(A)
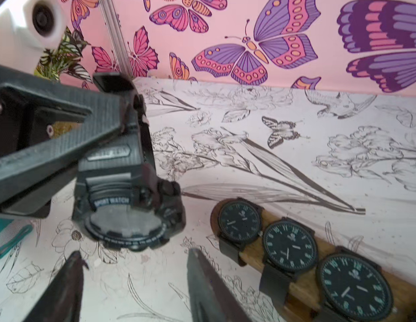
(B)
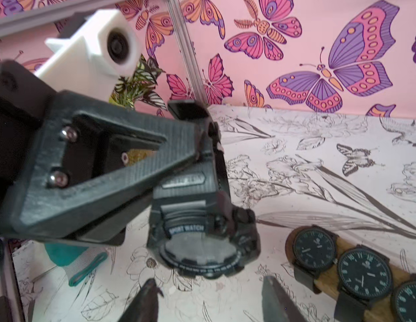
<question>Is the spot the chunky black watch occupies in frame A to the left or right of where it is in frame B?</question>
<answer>left</answer>
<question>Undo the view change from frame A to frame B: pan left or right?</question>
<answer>right</answer>
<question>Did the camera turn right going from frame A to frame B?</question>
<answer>no</answer>
